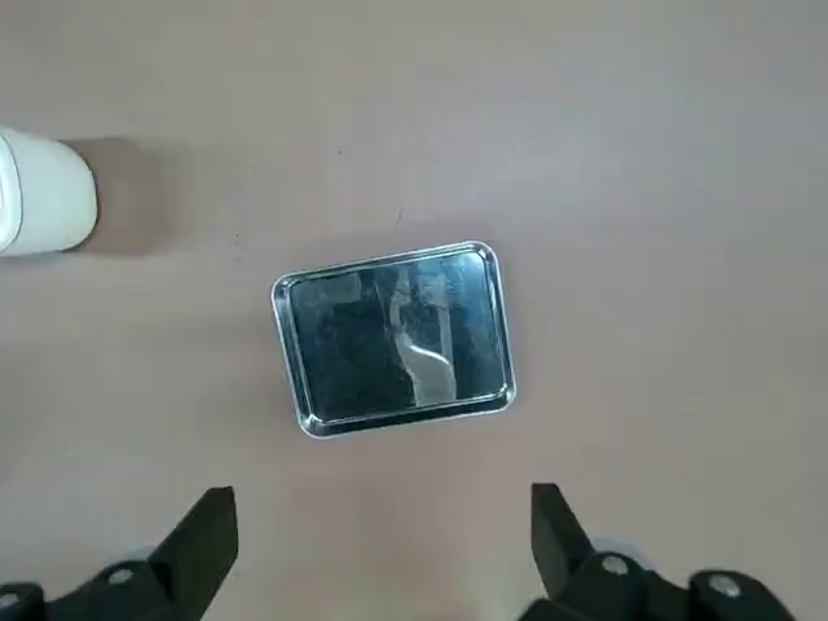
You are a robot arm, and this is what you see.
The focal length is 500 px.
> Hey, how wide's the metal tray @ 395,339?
Around 10.5 inches, I'd say.
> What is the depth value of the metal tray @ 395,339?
It's roughly 23.6 inches from the lens.
